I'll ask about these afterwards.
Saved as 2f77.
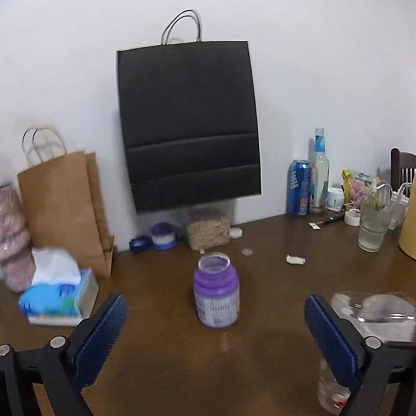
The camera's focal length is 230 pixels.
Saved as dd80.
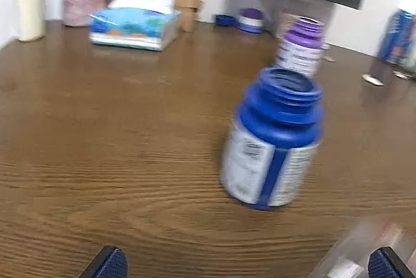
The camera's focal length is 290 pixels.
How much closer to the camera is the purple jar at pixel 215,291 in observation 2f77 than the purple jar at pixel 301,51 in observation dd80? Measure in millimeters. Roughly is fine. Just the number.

113

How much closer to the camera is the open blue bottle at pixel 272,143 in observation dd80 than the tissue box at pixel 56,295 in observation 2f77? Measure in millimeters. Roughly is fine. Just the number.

105

